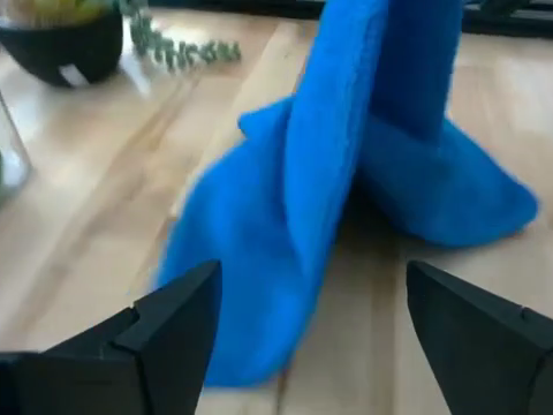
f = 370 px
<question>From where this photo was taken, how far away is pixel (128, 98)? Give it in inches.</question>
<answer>12.1 in</answer>
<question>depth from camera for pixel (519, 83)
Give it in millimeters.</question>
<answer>325 mm</answer>
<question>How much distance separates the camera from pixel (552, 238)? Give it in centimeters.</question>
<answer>20.5 cm</answer>
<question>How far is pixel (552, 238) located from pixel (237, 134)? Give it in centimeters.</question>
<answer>20.7 cm</answer>
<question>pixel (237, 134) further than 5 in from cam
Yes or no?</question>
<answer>yes</answer>
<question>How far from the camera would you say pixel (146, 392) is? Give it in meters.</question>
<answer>0.061 m</answer>
